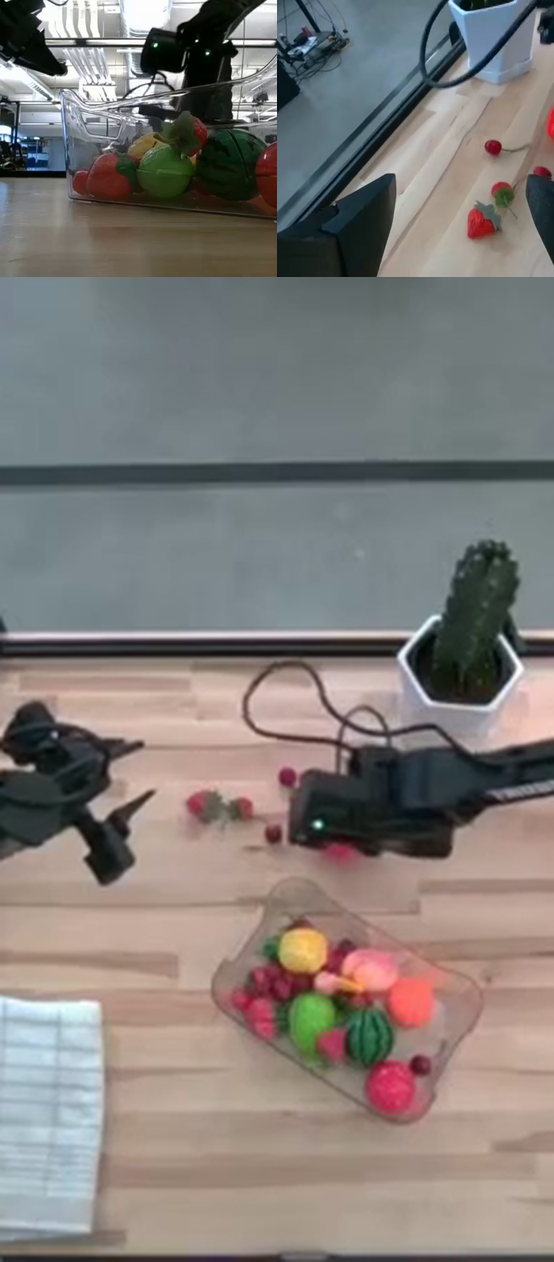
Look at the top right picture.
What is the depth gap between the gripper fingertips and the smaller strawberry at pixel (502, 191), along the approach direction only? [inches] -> Something like 6.7in.
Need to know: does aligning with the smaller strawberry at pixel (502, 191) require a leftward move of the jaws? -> no
